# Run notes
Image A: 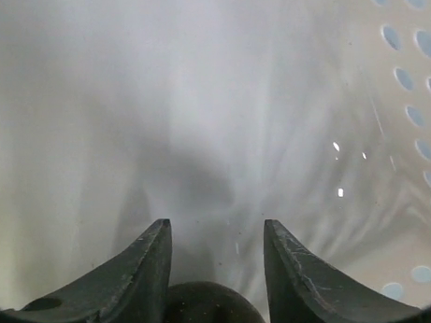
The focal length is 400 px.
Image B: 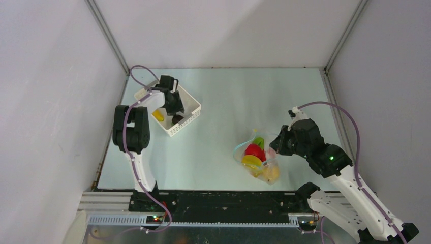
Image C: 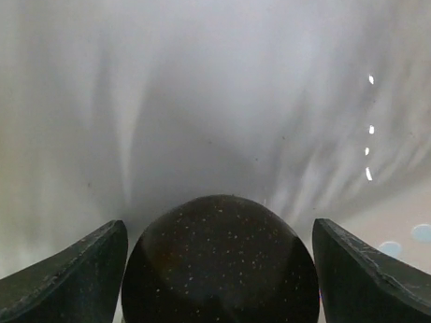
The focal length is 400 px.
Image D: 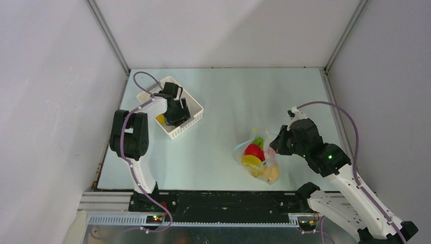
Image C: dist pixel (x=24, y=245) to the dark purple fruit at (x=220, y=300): 3.1 in
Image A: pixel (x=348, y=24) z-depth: 5.5 in
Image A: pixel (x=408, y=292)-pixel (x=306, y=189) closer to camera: Pixel (x=306, y=189)
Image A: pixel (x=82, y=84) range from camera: 5.2 in
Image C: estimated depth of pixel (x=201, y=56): 5.0 in
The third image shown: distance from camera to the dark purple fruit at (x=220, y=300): 4.6 in
